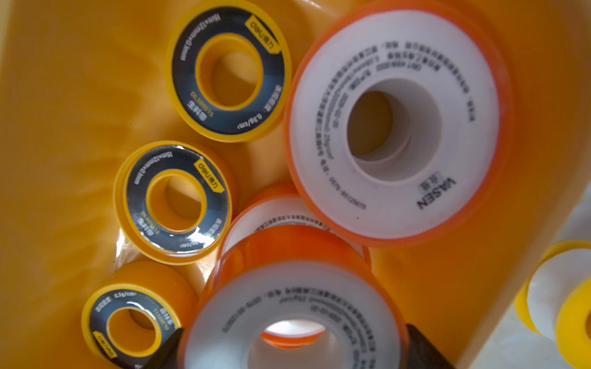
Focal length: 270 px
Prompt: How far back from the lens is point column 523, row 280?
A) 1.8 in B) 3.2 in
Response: B

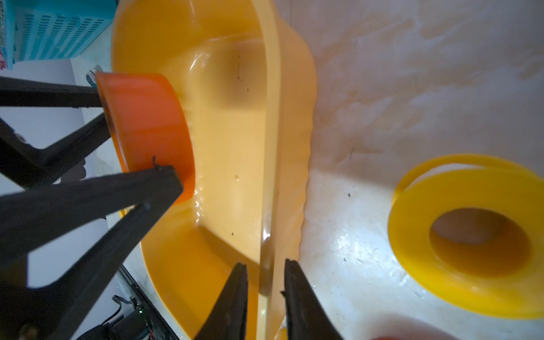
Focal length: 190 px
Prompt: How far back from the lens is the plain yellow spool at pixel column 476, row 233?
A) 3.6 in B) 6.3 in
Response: A

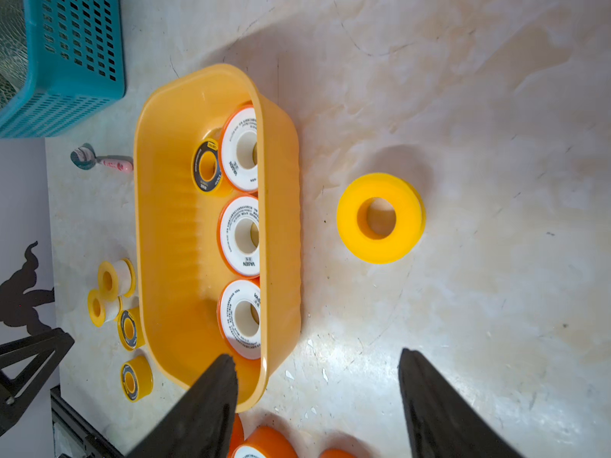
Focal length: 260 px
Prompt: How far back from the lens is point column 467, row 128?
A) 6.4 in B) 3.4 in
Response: A

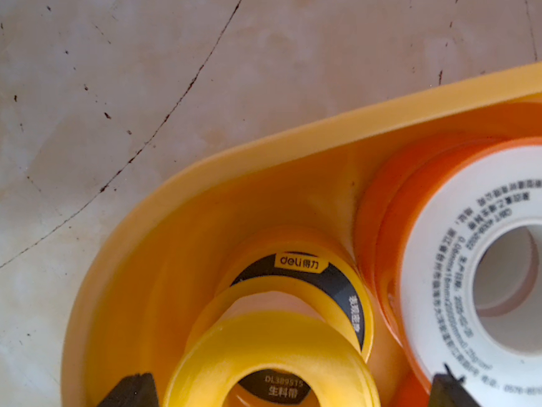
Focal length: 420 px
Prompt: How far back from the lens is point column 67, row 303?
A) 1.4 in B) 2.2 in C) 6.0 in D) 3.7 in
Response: C

